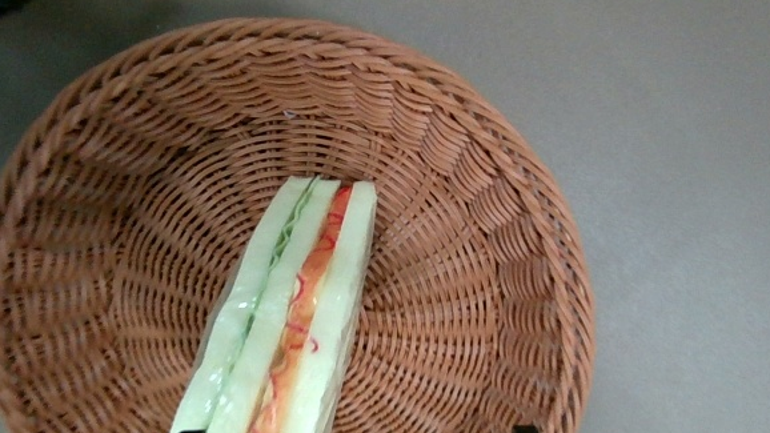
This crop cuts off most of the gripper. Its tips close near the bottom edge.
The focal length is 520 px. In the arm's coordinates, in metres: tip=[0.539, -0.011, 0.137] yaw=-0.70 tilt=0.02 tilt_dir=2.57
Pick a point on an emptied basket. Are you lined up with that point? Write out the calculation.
Emptied basket: at (137, 188)
Going straight down, the gripper lands at: (410, 325)
Offset right in the image ≈ -0.143 m
Offset up in the image ≈ 0.075 m
Image right, in the arm's axes = (cos(yaw), sin(yaw)) = (cos(-0.70), sin(-0.70)) = (0.765, -0.644)
Image up, in the arm's axes = (-sin(yaw), cos(yaw)) = (0.644, 0.765)
Move = offset right × image right + offset up × image up = -0.143 × (0.765, -0.644) + 0.075 × (0.644, 0.765) = (-0.061, 0.149) m
Goal = tip + move = (0.539, -0.011) + (-0.061, 0.149) = (0.478, 0.138) m
Length of the move = √((-0.061)² + 0.149²) = 0.161 m
Lined up (within 0.02 m)? 0.161 ≥ 0.02, so no
